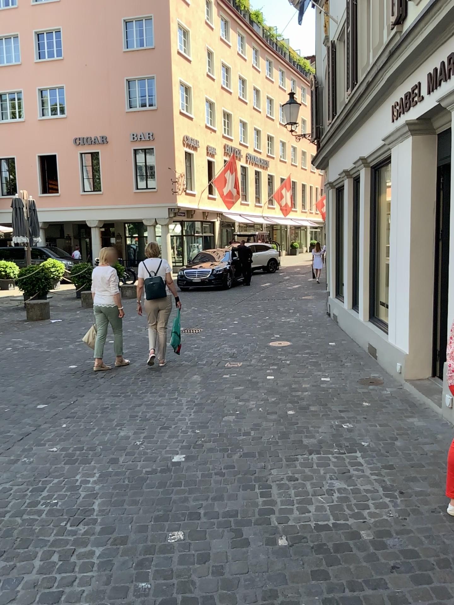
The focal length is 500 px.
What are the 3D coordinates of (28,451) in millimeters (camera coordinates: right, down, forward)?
(-1583, 1196, 4004)

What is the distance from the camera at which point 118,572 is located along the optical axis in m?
2.48

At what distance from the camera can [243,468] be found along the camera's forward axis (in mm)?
3518

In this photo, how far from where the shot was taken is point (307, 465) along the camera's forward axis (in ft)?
11.5

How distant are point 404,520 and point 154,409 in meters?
2.71

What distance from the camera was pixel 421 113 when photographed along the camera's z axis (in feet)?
14.8

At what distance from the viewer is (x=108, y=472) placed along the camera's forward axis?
356 cm

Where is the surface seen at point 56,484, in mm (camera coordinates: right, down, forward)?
(-1160, 1245, 3420)

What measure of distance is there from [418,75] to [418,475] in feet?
11.9

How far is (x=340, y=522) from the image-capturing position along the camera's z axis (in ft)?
9.14

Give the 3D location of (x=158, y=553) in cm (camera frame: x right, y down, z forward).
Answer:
(-36, 130, 261)

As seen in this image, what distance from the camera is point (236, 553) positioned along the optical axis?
257cm

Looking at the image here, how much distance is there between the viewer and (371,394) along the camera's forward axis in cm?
495

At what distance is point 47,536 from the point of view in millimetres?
2801
